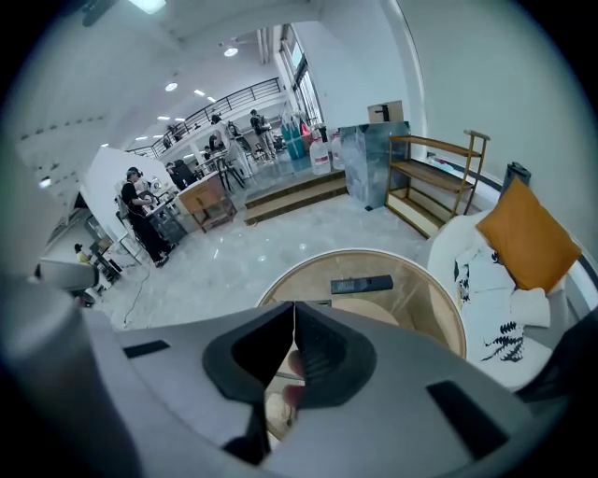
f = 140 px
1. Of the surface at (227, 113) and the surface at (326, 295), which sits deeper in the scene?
surface at (227, 113)
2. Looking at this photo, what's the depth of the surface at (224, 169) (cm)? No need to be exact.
212
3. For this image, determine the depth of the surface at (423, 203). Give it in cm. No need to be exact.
104
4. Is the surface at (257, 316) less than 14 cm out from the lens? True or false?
True.
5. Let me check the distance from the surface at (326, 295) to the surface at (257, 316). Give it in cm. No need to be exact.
38
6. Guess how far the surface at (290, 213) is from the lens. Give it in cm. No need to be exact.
174
